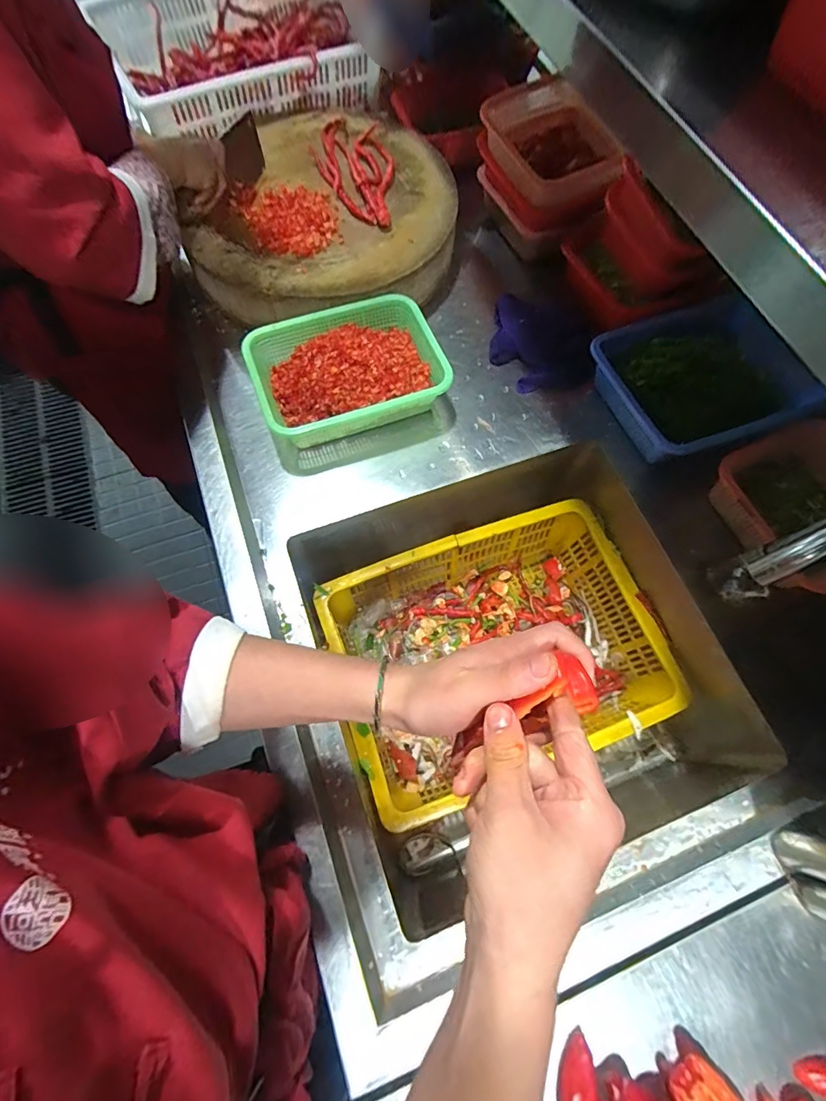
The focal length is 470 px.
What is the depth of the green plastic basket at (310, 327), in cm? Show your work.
Edge pixels: (255, 394), (438, 343)
Physical size ≈ 28.8 cm
Apparent size = √((438 - 255)² + (394 - 343)²) = 190 px
Distance from the camera = focal length · physical size / apparent size = 470 · 28.8 / 190 = 71.2 cm
